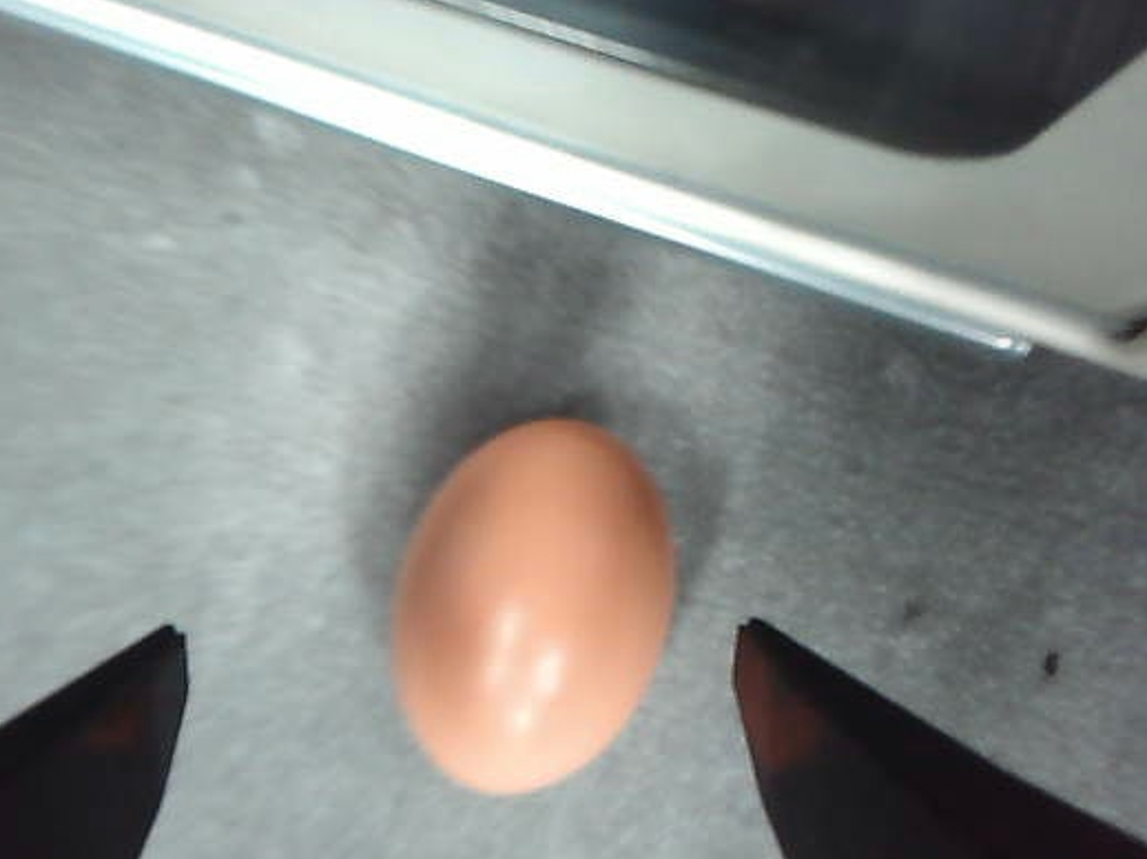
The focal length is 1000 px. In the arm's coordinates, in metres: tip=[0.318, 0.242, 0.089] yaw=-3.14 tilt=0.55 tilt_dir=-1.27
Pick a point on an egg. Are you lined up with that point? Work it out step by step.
Egg: at (532, 603)
Spot straight below the gripper: (496, 640)
Gap right in the image ≈ 0.006 m
Gap up in the image ≈ 0.006 m
Image right, in the arm's axes = (cos(yaw), sin(yaw)) = (cos(-3.14), sin(-3.14)) = (-1.000, -0.002)
Image up, in the arm's axes = (-sin(yaw), cos(yaw)) = (0.002, -1.000)
Move = gap right × image right + gap up × image up = 0.006 × (-1.000, -0.002) + 0.006 × (0.002, -1.000) = (-0.006, -0.006) m
Target = tip + move = (0.318, 0.242) + (-0.006, -0.006) = (0.312, 0.236) m
Length of the move = √((-0.006)² + (-0.006)²) = 0.008 m
Lined up (within 0.02 m)? 0.008 < 0.02, so yes
